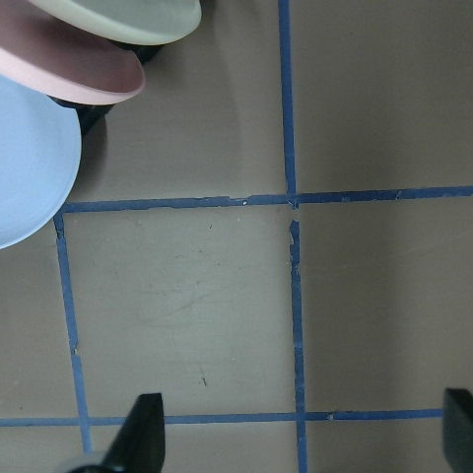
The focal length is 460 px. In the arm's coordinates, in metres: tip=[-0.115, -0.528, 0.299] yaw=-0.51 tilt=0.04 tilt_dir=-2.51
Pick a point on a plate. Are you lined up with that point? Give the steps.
Plate: at (12, 140)
Where the gripper would land: (282, 250)
Gap right in the image ~ -0.252 m
Gap up in the image ~ 0.115 m
Image right, in the arm's axes = (cos(yaw), sin(yaw)) = (cos(-0.51), sin(-0.51)) = (0.873, -0.488)
Image up, in the arm's axes = (-sin(yaw), cos(yaw)) = (0.488, 0.873)
Move = gap right * image right + gap up * image up = -0.252 * (0.873, -0.488) + 0.115 * (0.488, 0.873) = (-0.164, 0.223) m
Goal = tip + move = (-0.115, -0.528) + (-0.164, 0.223) = (-0.279, -0.305) m
Distance to move = sqrt((-0.164)**2 + 0.223**2) = 0.277 m
Lined up (within 0.02 m)? 0.277 >= 0.02, so no
